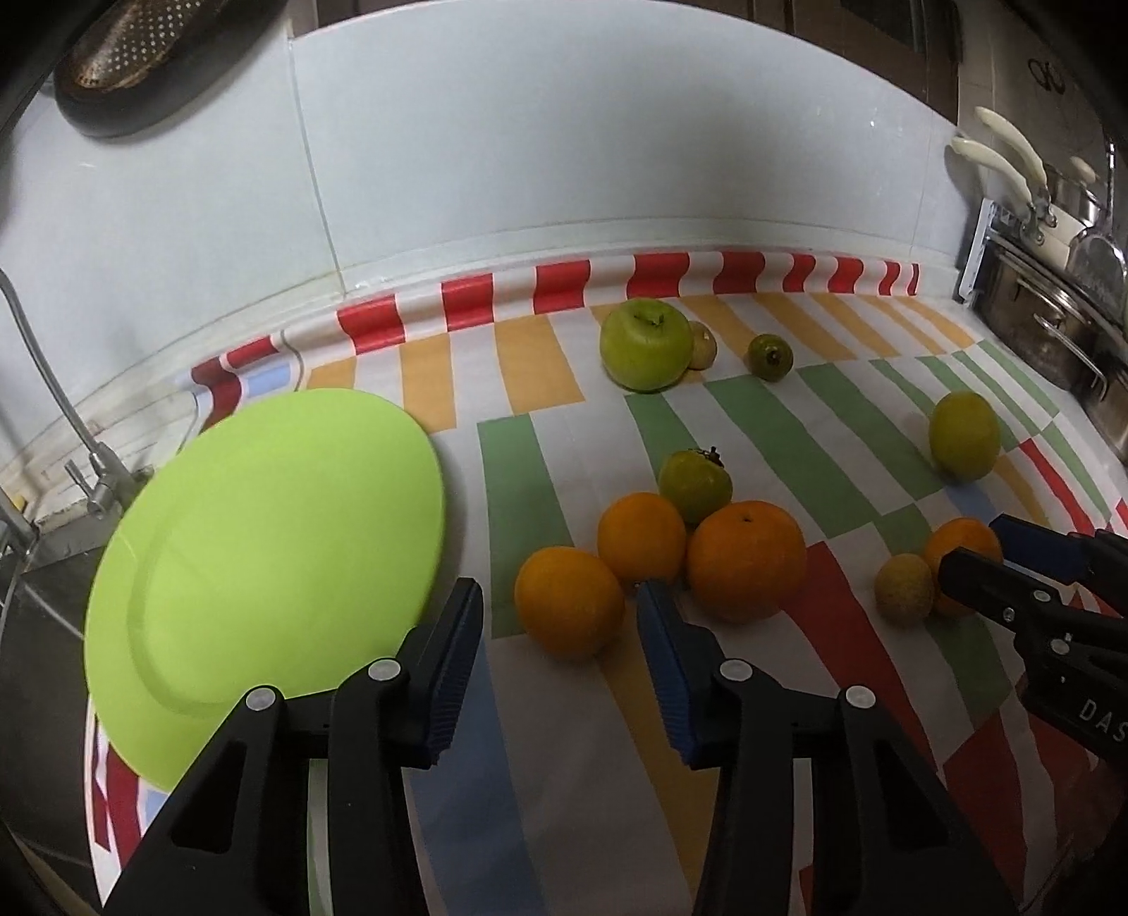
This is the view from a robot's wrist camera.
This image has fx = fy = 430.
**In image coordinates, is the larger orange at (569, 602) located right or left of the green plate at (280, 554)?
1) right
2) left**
1

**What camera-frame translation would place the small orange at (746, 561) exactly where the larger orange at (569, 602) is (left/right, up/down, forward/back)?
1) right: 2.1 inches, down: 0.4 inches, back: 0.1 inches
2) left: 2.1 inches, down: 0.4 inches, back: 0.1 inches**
2

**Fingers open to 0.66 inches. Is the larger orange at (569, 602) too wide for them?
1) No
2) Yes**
2

